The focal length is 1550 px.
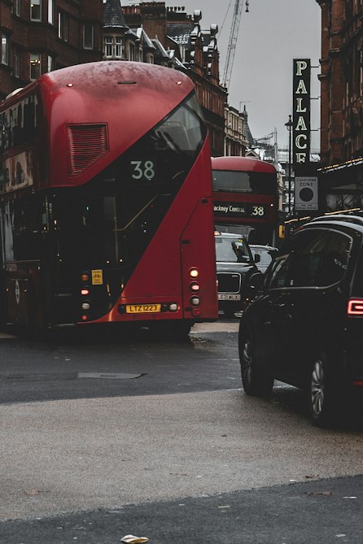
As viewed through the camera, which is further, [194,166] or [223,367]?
[194,166]

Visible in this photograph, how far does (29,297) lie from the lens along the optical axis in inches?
1013

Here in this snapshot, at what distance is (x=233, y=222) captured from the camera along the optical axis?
4468 centimetres

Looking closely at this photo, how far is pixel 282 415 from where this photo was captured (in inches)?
553

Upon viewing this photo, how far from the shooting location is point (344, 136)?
3020 inches

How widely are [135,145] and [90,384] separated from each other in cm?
690

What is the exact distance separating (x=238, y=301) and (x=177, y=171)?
37.6 ft

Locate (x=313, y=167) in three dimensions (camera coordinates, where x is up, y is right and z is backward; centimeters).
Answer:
(436, 549, -6446)

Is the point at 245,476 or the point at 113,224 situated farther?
the point at 113,224

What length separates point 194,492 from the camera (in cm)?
964

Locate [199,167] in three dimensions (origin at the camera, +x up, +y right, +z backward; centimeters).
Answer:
(163, 29, -2413)

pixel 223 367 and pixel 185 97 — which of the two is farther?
pixel 185 97

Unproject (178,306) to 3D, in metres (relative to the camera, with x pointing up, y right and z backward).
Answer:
(-0.53, -0.05, -24.33)

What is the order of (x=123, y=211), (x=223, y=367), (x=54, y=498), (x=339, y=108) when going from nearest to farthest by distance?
(x=54, y=498) → (x=223, y=367) → (x=123, y=211) → (x=339, y=108)

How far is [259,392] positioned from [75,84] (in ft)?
29.6

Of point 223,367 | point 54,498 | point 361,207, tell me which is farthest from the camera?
point 361,207

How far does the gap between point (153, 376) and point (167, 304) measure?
566cm

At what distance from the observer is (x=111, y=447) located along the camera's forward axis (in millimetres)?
11719

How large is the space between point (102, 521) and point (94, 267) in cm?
1553

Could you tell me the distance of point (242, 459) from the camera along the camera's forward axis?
11.1 m

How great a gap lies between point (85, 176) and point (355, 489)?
14.2 metres

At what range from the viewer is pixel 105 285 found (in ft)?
78.8

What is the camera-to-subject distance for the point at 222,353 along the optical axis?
23.0 meters
